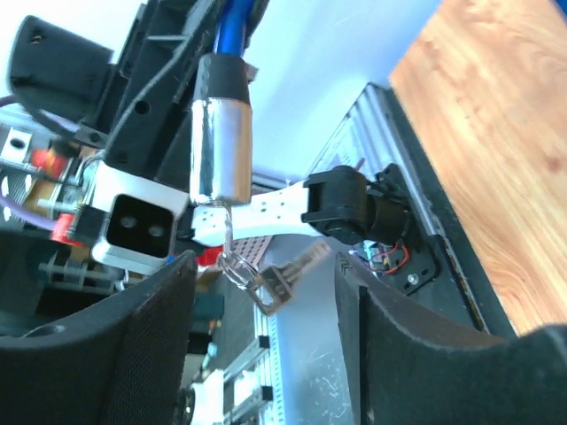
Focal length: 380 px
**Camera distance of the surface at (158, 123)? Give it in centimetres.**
~20.7cm

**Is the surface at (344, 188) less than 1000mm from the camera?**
yes

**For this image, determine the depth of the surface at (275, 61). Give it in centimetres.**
~67.4cm

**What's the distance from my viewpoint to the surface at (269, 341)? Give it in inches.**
~34.0in

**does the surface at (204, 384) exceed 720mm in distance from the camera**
yes

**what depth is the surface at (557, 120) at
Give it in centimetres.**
~37.1cm

